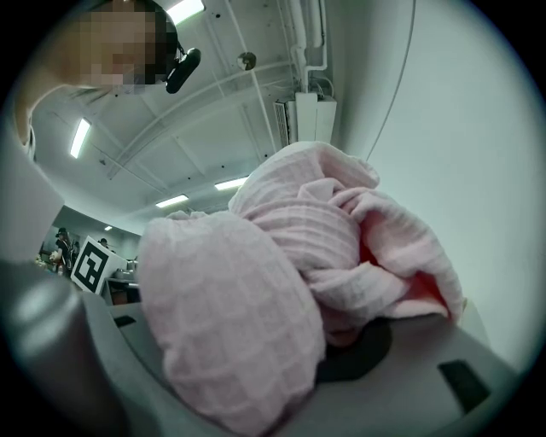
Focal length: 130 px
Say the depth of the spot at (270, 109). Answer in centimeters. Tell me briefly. Along the camera's viewing axis, the spot at (270, 109) is 171 centimeters out.
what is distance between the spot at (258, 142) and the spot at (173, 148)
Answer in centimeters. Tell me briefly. Going straight from the spot at (258, 142) to the spot at (173, 148) covers 187 centimeters.
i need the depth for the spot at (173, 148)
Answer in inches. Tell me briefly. The spot at (173, 148) sits 84 inches from the camera.
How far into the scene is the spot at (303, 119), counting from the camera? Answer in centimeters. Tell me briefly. Along the camera's viewing axis, the spot at (303, 119) is 147 centimeters out.
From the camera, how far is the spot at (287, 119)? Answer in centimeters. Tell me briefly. The range from the camera to the spot at (287, 119) is 151 centimeters.
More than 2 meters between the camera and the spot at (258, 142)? yes
